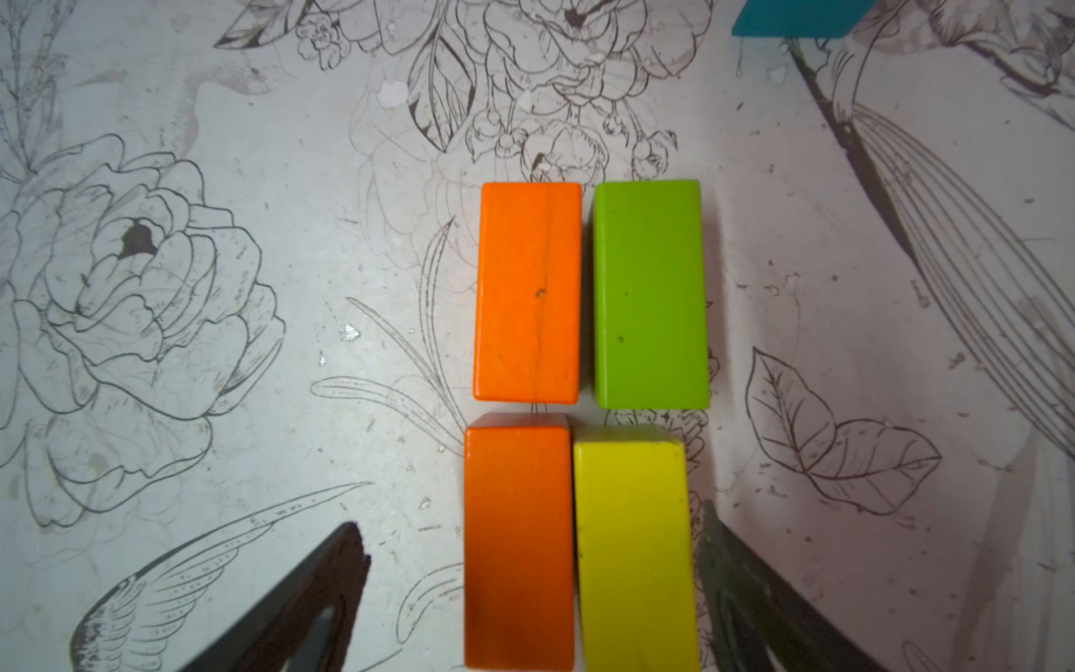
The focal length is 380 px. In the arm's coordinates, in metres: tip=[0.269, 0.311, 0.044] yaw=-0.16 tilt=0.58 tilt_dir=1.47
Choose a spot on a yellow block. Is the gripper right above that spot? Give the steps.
Yellow block: at (632, 514)
Going straight down, the gripper lands at: (530, 533)
Error right in the image ≈ 0.027 m
Error up in the image ≈ 0.005 m
Image right, in the arm's axes = (cos(yaw), sin(yaw)) = (cos(-0.16), sin(-0.16)) = (0.987, -0.159)
Image up, in the arm's axes = (-sin(yaw), cos(yaw)) = (0.159, 0.987)
Move = error right × image right + error up × image up = 0.027 × (0.987, -0.159) + 0.005 × (0.159, 0.987) = (0.027, 0.001) m
New position = tip + move = (0.269, 0.311) + (0.027, 0.001) = (0.296, 0.312) m
Length of the move = √(0.027² + 0.001²) = 0.027 m
Lined up (within 0.02 m)? 0.027 ≥ 0.02, so no
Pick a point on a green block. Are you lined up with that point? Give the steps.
Green block: at (647, 215)
Going straight down, the gripper lands at: (530, 533)
Error right in the image ≈ 0.033 m
Error up in the image ≈ 0.081 m
Image right, in the arm's axes = (cos(yaw), sin(yaw)) = (cos(-0.16), sin(-0.16)) = (0.987, -0.159)
Image up, in the arm's axes = (-sin(yaw), cos(yaw)) = (0.159, 0.987)
Move = error right × image right + error up × image up = 0.033 × (0.987, -0.159) + 0.081 × (0.159, 0.987) = (0.045, 0.075) m
New position = tip + move = (0.269, 0.311) + (0.045, 0.075) = (0.314, 0.386) m
Length of the move = √(0.045² + 0.075²) = 0.087 m
Lined up (within 0.02 m)? 0.087 ≥ 0.02, so no
